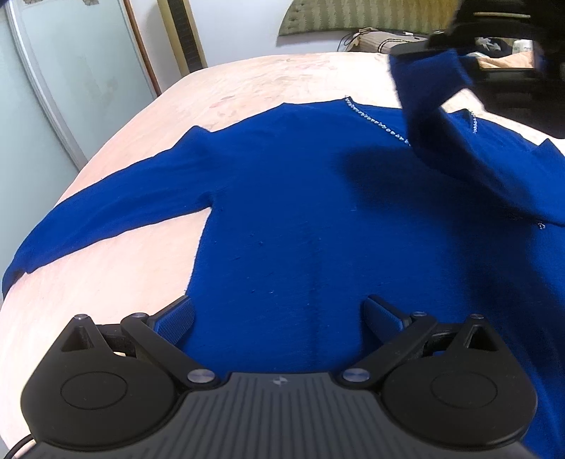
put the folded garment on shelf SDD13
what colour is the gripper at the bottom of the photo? black and dark grey
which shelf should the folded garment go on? shelf SDD13
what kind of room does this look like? it looks like a bedroom.
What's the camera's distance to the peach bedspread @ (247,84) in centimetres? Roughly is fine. The depth is 45 centimetres.
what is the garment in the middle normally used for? wearing on the upper body
